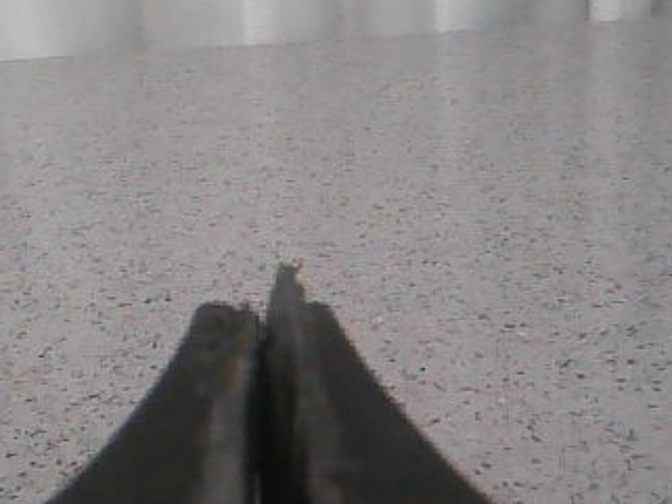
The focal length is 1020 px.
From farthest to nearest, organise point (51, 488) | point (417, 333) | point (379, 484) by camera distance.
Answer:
point (417, 333)
point (51, 488)
point (379, 484)

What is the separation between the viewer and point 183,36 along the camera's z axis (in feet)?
2.310

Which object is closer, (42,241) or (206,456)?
(206,456)

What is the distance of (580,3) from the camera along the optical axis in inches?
28.19

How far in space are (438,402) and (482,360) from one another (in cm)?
2.6

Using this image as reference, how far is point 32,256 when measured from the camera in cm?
39.6

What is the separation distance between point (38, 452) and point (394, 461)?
0.711 feet

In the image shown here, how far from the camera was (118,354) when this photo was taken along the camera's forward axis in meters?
0.327

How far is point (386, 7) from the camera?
2.322 ft

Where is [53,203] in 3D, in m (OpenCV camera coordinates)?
(-0.124, -0.021, 0.445)

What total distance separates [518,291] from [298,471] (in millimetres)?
271

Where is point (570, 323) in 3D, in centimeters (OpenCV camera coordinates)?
(7.3, 2.2, 33.4)

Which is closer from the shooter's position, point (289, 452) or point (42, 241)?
point (289, 452)

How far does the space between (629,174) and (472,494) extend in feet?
1.266

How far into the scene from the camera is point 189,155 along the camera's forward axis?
0.496 m

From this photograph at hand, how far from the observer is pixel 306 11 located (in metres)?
0.700

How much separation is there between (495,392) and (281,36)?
449mm

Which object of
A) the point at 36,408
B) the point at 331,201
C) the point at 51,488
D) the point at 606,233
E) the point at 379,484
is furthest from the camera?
the point at 331,201

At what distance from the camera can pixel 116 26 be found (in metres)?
0.698

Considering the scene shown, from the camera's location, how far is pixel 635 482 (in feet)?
0.866

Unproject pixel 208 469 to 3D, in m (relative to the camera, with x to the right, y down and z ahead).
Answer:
(-0.010, 0.017, 0.083)

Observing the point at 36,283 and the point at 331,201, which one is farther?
the point at 331,201

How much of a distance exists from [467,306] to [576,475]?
89mm
